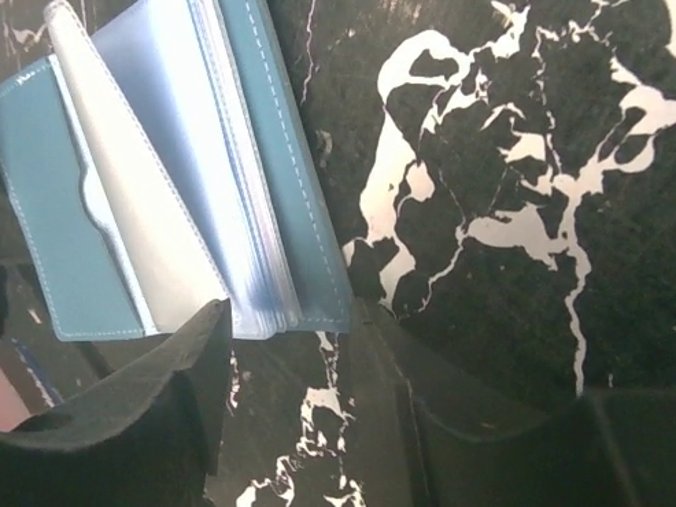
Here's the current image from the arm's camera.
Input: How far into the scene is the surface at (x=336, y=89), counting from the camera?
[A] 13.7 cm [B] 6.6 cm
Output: A
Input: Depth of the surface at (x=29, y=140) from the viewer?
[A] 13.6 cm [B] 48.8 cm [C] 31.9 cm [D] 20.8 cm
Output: D
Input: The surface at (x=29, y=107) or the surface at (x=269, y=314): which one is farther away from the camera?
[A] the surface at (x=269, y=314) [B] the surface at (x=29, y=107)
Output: B
